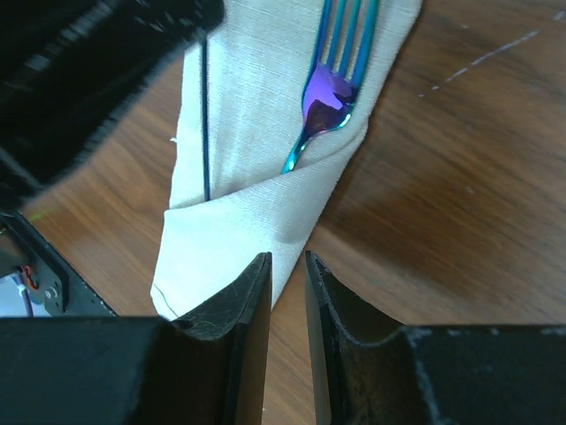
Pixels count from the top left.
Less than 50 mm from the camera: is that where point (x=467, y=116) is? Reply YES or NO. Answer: NO.
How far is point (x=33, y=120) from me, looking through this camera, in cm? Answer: About 8.2 cm.
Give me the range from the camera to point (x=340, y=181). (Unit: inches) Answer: About 6.2 in.
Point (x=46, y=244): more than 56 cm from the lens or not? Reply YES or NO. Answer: NO.
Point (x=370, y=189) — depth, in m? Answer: About 0.152 m.
